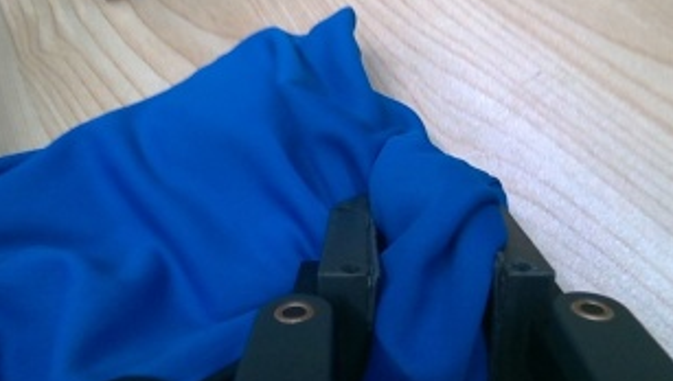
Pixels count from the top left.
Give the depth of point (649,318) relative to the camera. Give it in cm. roughly 10.9 centimeters
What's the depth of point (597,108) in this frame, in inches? roughly 5.4 inches
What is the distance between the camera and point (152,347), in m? roughly 0.094 meters
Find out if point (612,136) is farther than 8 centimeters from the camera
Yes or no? yes
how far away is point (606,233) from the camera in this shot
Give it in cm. roughly 12.0 centimeters
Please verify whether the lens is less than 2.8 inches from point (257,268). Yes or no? no
